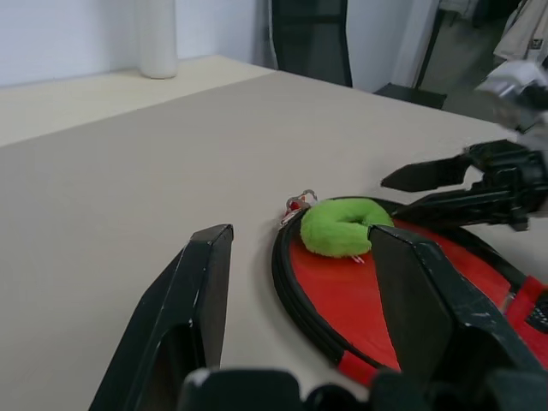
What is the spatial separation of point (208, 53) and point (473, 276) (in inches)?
30.47

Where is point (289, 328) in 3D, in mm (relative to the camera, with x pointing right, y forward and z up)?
(10, 196, -71)

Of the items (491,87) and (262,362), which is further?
(491,87)

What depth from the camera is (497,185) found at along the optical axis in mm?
240

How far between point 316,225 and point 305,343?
0.274 ft

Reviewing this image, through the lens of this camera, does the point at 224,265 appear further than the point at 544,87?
No

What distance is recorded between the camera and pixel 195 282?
6.7 cm

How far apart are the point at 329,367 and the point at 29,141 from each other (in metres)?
0.377

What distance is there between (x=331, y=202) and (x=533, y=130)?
0.484 feet

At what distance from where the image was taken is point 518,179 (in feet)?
0.767

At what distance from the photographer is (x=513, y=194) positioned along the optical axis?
0.234 metres

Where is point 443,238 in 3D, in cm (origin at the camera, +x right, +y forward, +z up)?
(13.7, 27.0, -2.5)

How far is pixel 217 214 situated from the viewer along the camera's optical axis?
0.280 m

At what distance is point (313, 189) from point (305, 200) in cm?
3.3

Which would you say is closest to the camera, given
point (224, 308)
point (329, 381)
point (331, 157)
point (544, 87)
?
point (224, 308)

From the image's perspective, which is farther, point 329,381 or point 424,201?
point 424,201

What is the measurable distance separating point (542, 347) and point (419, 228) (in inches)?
4.25

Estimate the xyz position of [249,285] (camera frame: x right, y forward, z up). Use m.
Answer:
(-0.015, 0.219, -0.051)

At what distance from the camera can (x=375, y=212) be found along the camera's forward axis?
26.0cm

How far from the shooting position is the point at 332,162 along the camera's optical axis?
0.386m

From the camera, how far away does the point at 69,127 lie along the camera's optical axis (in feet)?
1.322

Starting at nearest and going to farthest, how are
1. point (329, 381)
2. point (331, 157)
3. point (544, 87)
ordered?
point (329, 381)
point (544, 87)
point (331, 157)

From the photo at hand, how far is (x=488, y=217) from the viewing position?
0.805 ft
